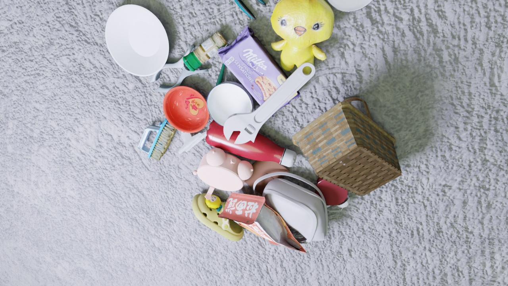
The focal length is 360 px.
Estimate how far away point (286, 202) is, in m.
0.96
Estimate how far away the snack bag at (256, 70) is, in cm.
86.4
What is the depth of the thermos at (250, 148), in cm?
94.9
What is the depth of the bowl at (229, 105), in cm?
91.5
